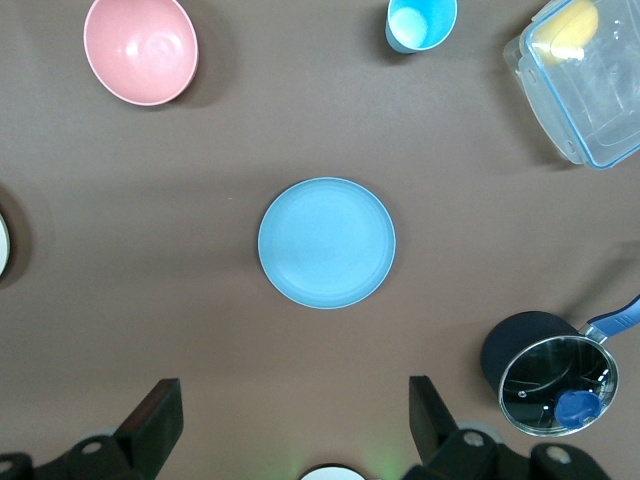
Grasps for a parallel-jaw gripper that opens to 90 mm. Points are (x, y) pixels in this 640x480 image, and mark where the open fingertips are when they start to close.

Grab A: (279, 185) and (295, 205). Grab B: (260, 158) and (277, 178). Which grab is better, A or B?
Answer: A

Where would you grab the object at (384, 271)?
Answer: [[266, 191], [292, 221]]

